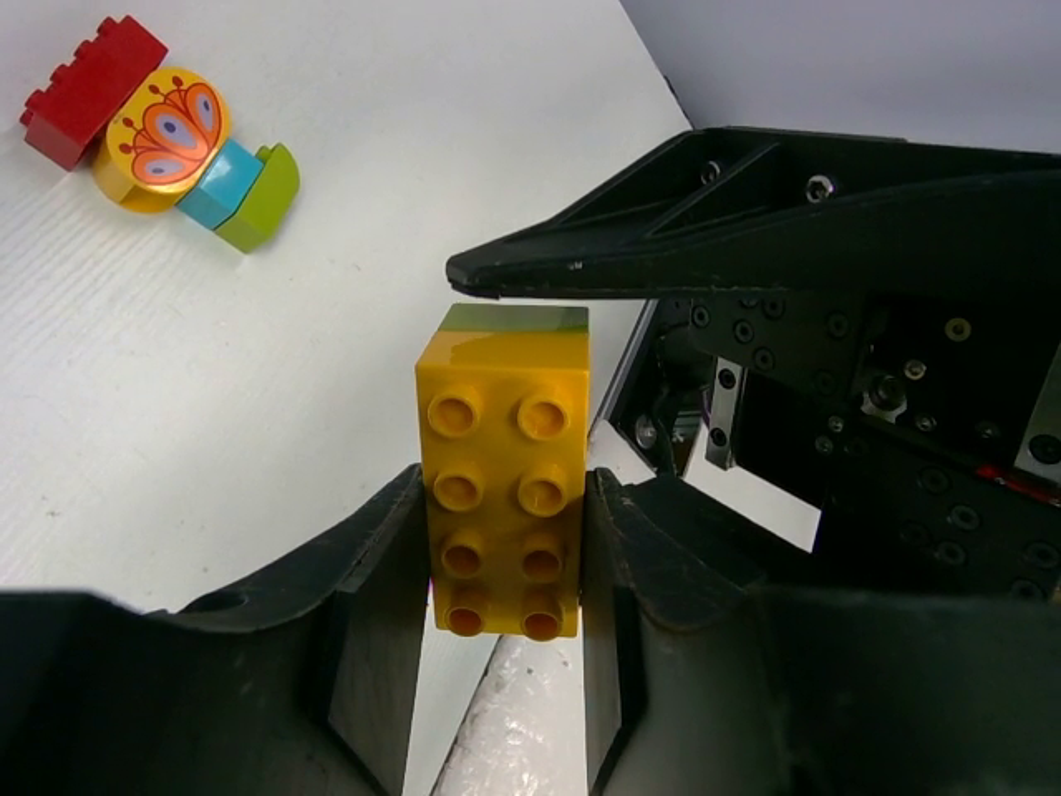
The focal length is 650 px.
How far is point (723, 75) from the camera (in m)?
0.657
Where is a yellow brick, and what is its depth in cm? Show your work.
Position in the image: (501, 450)
Edges: (423, 473), (584, 473)
Span in the image = 584 - 423 = 161 px
Actual span ~ 3.1 cm
Depth = focal length * actual span / span in the image = 650 * 3.1 / 161 = 12.5 cm
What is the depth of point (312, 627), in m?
0.065
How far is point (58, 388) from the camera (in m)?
0.273
